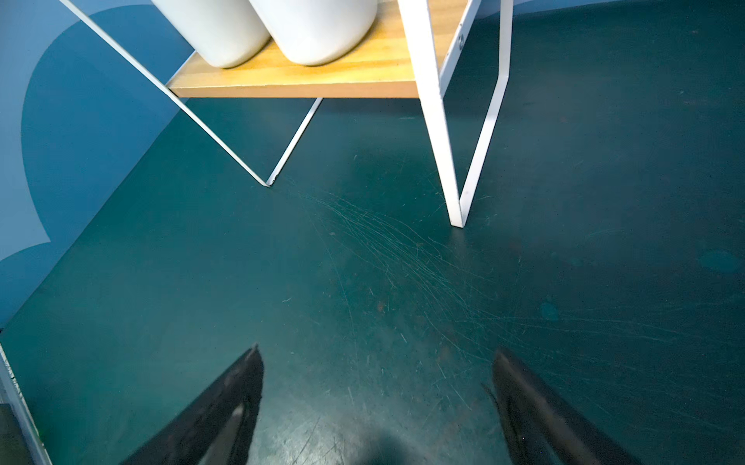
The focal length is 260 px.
So is the white canister at (221, 26) left of the fingers, or right of them? I'd say left.
Should the gripper go up or down in the onboard camera view so it's aimed squarely at the white canister at (221, 26)? Move the hand up.
By how much should the gripper move forward to bring its tips level with the white canister at (221, 26)? Roughly 18.9 cm ahead of the tips.
